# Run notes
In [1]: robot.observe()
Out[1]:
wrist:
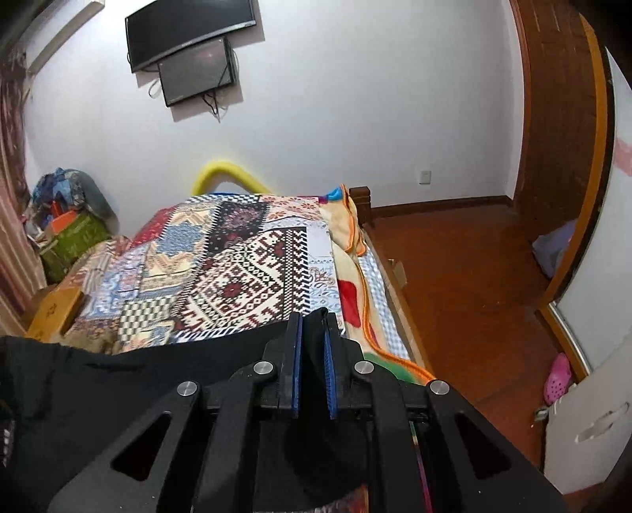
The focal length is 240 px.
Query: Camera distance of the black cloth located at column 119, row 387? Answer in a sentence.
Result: It's about 0.156 m away.
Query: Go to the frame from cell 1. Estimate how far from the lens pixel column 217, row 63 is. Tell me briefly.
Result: 0.865 m from the camera.
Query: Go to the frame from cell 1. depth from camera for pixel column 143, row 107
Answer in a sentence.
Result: I'd say 0.984 m.
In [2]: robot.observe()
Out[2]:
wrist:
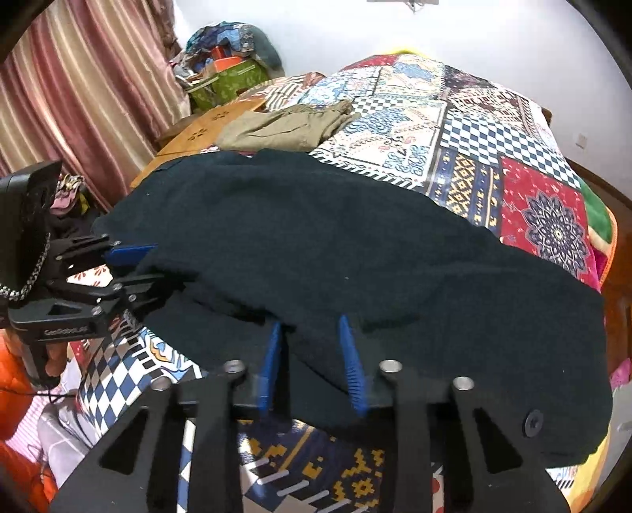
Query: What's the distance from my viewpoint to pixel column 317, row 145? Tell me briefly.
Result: Somewhere near 0.314 m.
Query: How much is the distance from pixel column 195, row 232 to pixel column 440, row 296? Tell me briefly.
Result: Close to 0.197 m.
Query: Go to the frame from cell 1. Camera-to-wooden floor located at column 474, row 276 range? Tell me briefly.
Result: 1.004 m.
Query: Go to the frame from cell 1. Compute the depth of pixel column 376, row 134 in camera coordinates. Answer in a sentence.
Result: The camera is 1.244 m from pixel column 376, row 134.
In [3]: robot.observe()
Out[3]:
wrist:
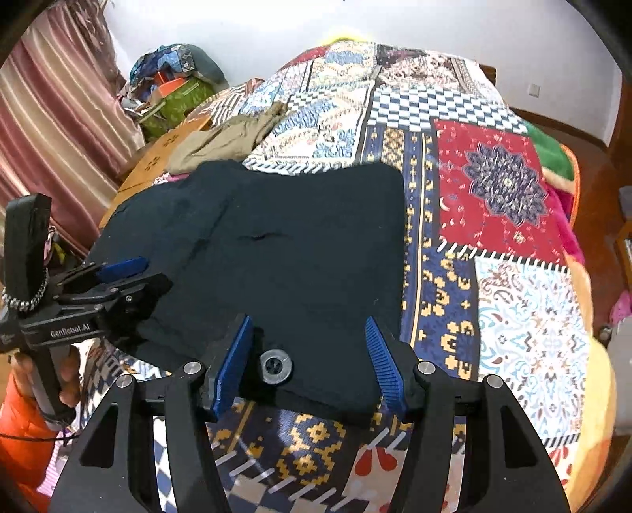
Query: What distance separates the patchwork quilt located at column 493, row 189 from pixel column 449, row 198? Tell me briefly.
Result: Just about 0.064 m.
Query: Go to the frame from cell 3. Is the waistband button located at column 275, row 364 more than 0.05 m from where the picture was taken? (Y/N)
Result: Y
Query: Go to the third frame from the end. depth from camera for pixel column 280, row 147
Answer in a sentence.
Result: That's 1.269 m.
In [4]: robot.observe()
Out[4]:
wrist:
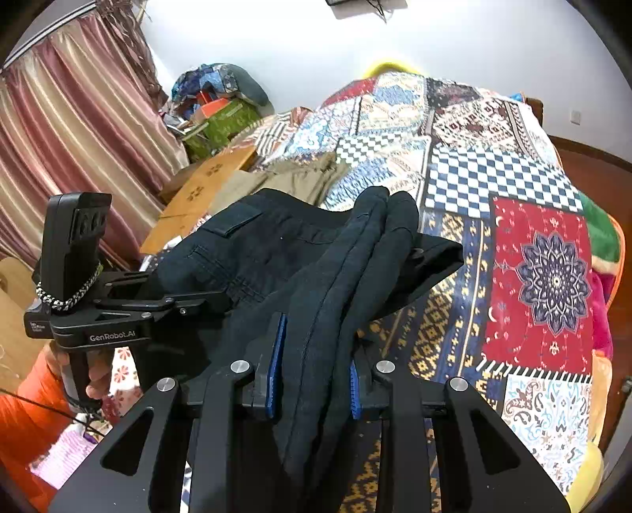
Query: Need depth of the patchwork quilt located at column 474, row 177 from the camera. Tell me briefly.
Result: Roughly 0.262 m.
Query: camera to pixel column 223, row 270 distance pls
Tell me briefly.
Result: Somewhere near 0.192 m.
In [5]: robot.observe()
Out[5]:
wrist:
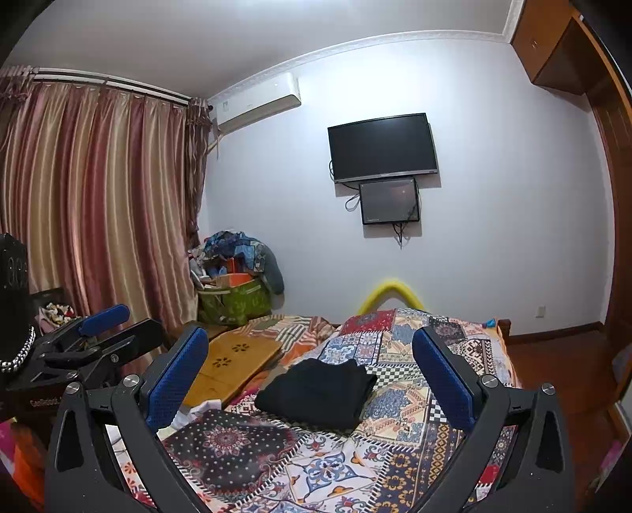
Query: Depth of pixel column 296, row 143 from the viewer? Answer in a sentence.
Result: Pixel column 296, row 143 sits about 1.781 m away.
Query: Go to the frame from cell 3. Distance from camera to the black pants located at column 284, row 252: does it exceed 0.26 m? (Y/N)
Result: N
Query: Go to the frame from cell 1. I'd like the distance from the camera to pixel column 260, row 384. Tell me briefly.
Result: Depth: 0.072 m.
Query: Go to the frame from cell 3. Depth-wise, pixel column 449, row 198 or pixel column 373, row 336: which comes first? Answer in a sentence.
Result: Pixel column 373, row 336 is closer.
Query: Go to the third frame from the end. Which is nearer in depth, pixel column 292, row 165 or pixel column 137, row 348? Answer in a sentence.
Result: The closer one is pixel column 137, row 348.
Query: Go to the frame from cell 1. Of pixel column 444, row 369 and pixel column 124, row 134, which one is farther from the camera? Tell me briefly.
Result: Pixel column 124, row 134, by depth.
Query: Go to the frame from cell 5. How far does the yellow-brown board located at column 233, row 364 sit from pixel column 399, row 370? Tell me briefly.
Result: Roughly 0.623 m in a straight line.
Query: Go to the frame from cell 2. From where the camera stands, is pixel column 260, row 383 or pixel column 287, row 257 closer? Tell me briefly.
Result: Pixel column 260, row 383, by the look of it.
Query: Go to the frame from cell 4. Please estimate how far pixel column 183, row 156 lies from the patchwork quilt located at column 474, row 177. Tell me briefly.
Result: Around 1.876 m, point to point.
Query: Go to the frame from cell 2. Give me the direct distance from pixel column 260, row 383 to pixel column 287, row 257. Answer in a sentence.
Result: I get 0.105 m.
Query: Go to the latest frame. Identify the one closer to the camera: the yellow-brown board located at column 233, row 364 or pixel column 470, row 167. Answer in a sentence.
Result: It's the yellow-brown board located at column 233, row 364.
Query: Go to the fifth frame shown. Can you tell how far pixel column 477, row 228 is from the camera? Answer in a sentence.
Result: It's roughly 1.346 m from the lens.
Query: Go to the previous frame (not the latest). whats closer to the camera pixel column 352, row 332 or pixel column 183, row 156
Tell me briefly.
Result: Should be pixel column 352, row 332.
